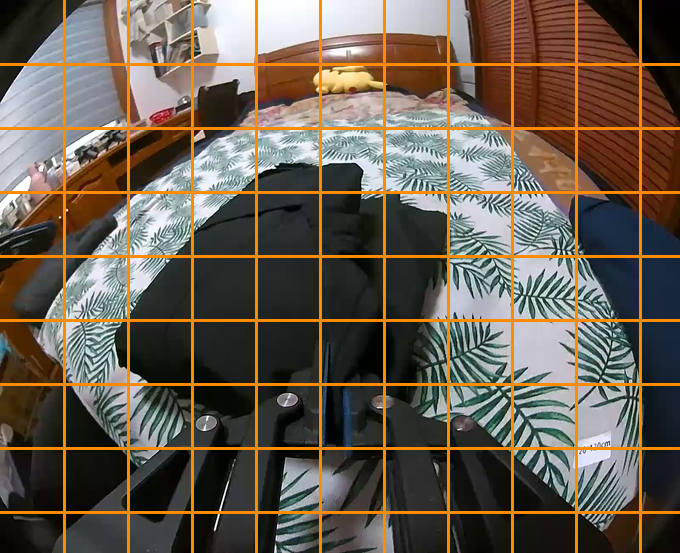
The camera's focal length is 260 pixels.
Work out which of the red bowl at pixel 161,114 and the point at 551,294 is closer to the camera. The point at 551,294.
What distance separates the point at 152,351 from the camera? 15 cm.
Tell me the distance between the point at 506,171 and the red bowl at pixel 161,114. 220 cm.
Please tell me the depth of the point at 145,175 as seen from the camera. 126 cm.
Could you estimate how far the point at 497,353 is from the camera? 16 cm.
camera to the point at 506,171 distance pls 36 cm.
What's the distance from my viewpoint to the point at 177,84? 152 cm.
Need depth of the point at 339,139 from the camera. 63 cm.
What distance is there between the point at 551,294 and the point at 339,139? 63 cm.
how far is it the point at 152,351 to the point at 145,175 170 cm.
